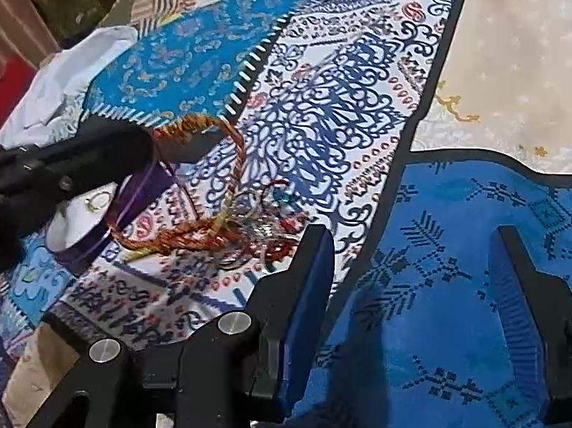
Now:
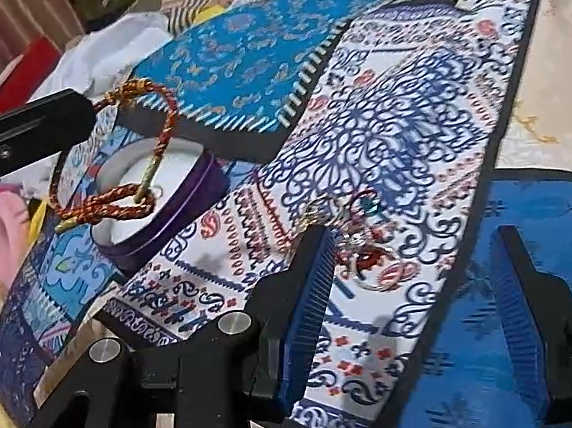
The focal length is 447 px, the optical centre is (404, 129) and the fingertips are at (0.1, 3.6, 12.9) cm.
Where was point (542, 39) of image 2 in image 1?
[471, 18]
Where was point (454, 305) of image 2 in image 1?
[353, 295]
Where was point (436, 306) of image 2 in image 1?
[337, 296]
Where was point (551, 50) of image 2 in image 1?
[482, 28]
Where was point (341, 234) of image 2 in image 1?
[253, 226]
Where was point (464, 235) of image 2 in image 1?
[373, 223]
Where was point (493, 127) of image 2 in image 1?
[413, 110]
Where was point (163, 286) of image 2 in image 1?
[100, 286]
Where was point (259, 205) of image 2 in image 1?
[186, 203]
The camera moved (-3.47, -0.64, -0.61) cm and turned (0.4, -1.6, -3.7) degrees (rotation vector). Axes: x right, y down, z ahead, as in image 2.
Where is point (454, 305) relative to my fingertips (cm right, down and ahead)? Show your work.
Same point in image 1: (353, 295)
Lens distortion: small
With the camera's turn undone = (353, 295) rotated by (-0.4, 1.6, 3.7) degrees = (355, 295)
Disparity in x = 355 − 454 = -99 px
Pixels from centre = 355 − 404 = -49 px
Depth = (focal length × move right − pixels from centre × move ahead) / disparity = (447 × (-3.47) − (-49) × (-0.61)) / (-99) = (-1551.09 − 29.89) / (-99) = -1580.98 / (-99) = 16.0 cm
Right of the camera ≈ 1.9 cm
Down from the camera ≈ 6.7 cm
From the fingertips = (right, down, depth) − fingertips = (1.9, 6.7, 16.0) − (0.1, 3.6, 12.9) = (1.8, 3.1, 3.1) cm
Would closing now pinch that exact spot? no
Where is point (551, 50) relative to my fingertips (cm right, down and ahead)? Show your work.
Same point in image 1: (482, 28)
Lens distortion: too large to triangulate
Estimated depth ≈ 26.3 cm
Right of the camera ≈ 9.1 cm
Down from the camera ≈ -4.9 cm
From the fingertips = (right, down, depth) − fingertips = (9.1, -4.9, 26.3) − (0.1, 3.6, 12.9) = (9.0, -8.5, 13.4) cm
Would closing now pinch that exact spot? no
